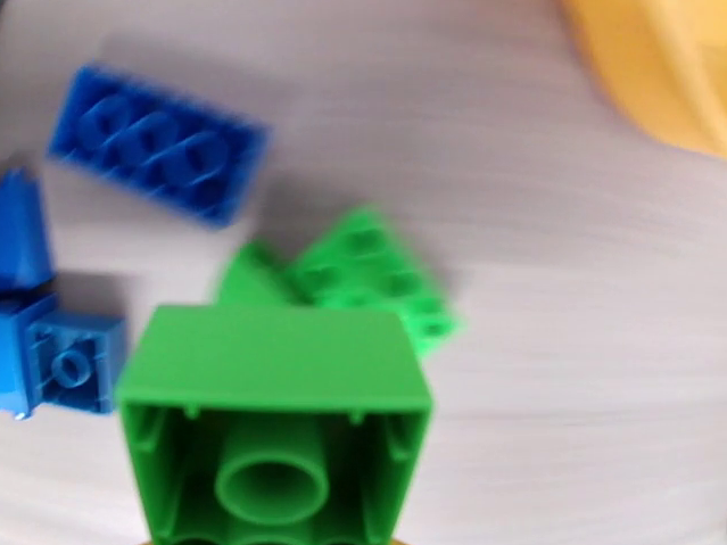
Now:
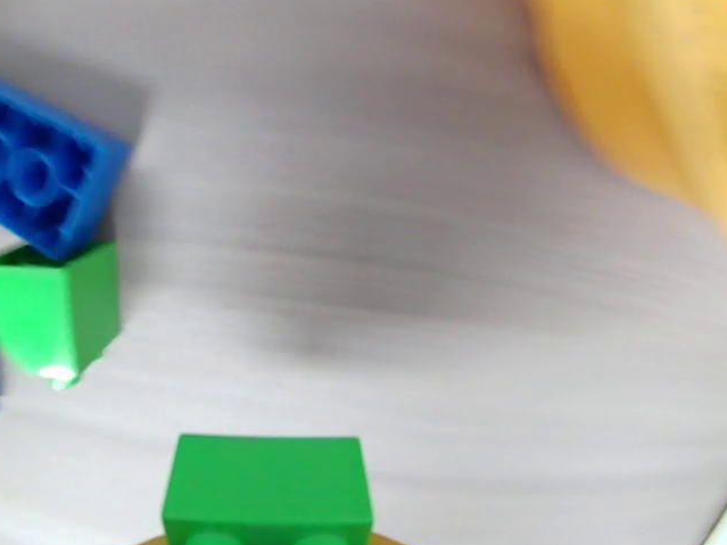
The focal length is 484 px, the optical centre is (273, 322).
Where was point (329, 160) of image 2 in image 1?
[434, 143]
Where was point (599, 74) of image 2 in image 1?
[621, 60]
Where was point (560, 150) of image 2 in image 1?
[600, 123]
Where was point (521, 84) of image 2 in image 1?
[566, 74]
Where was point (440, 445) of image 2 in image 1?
[538, 378]
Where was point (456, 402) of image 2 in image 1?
[547, 337]
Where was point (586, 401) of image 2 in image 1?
[646, 330]
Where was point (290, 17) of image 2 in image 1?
[390, 29]
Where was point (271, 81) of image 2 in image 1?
[382, 81]
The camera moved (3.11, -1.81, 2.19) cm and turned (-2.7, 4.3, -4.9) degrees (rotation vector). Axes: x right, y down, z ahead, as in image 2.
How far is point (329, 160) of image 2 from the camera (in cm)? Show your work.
Match in image 1: (434, 143)
Lens distortion: too large to triangulate
Depth by eye ≈ 11.5 cm
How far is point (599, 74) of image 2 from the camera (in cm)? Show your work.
Match in image 1: (621, 60)
Lens distortion: too large to triangulate
Depth by eye ≈ 9.2 cm
